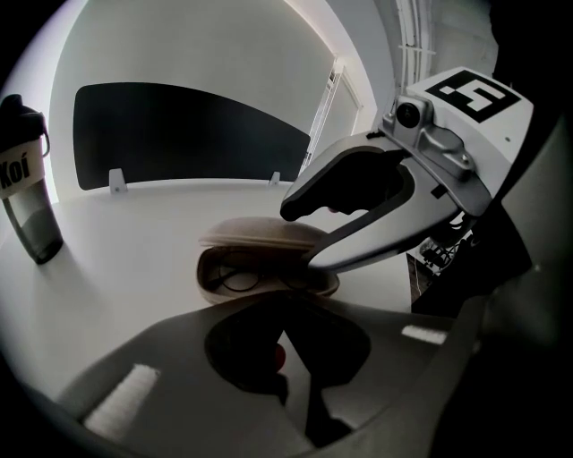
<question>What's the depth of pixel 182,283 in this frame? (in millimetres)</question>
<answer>About 128 millimetres.</answer>
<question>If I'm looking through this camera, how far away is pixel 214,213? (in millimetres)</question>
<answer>About 267 millimetres.</answer>
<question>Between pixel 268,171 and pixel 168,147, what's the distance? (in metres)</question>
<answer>About 0.38 metres.</answer>
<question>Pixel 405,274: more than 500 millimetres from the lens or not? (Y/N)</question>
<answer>N.</answer>
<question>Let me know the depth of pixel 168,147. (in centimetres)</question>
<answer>About 26 centimetres.</answer>
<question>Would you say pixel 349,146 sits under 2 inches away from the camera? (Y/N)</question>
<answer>N.</answer>
